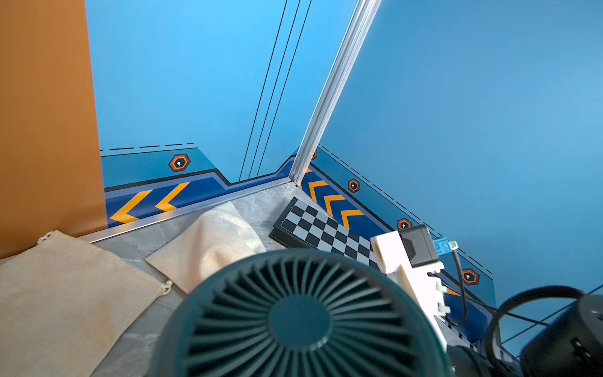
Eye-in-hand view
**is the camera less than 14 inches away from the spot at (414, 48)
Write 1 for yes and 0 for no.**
0

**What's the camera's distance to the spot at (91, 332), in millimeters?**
Somewhere near 309 millimeters.

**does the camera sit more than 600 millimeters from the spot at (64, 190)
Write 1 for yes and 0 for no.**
0

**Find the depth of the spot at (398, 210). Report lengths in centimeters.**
It's 69.4 centimeters away.

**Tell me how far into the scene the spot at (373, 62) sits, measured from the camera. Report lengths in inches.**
25.6 inches or so.

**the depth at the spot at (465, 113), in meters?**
Roughly 0.544 meters.

